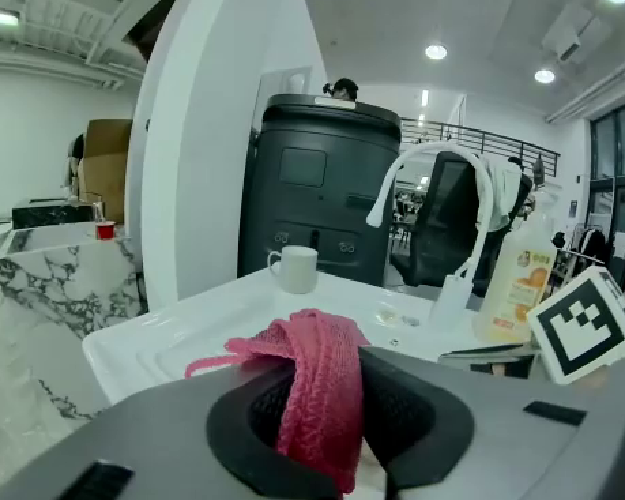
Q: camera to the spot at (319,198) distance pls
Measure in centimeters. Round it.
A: Around 70 centimeters.
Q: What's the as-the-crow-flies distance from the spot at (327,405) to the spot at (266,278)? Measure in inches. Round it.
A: I'd say 18 inches.
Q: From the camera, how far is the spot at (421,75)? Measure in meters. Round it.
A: Close to 3.84 meters.
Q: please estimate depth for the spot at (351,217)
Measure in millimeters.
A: Roughly 704 millimeters from the viewpoint.
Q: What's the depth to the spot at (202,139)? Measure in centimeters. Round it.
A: Roughly 49 centimeters.
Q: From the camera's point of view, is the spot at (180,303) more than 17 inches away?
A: No.
